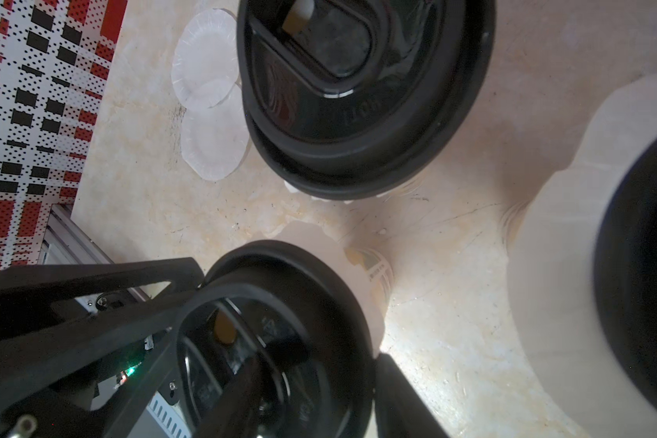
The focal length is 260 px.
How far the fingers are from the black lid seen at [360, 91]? about 9.2 cm
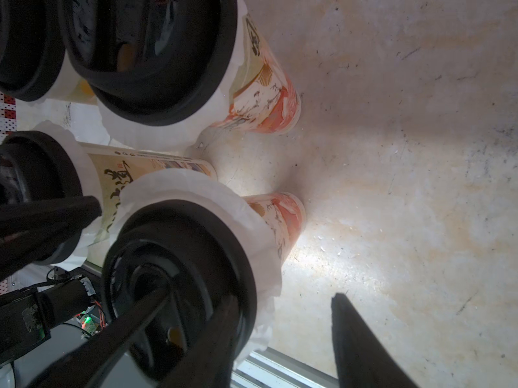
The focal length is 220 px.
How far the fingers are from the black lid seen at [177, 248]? about 5.4 cm
